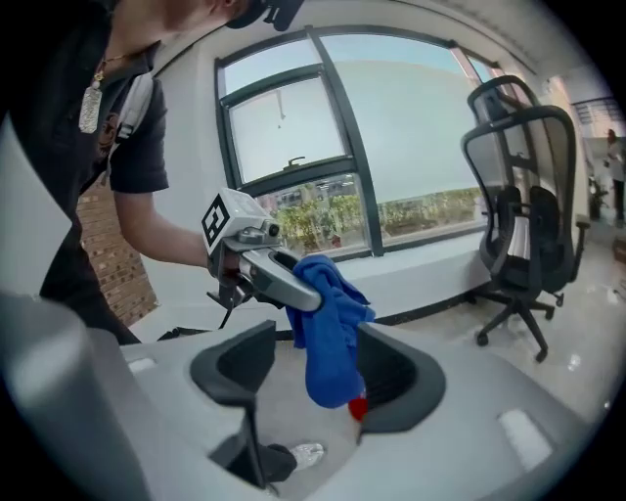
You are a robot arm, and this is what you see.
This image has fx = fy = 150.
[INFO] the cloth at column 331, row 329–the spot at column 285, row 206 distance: 105.3 centimetres
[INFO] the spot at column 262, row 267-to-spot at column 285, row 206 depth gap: 92.3 centimetres
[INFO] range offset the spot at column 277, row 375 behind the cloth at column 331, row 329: 54.0 centimetres
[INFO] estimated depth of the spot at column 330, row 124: 85.1 centimetres
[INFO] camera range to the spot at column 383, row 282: 76.0 centimetres
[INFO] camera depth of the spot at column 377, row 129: 82.9 centimetres
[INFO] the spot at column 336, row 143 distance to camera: 88.4 centimetres
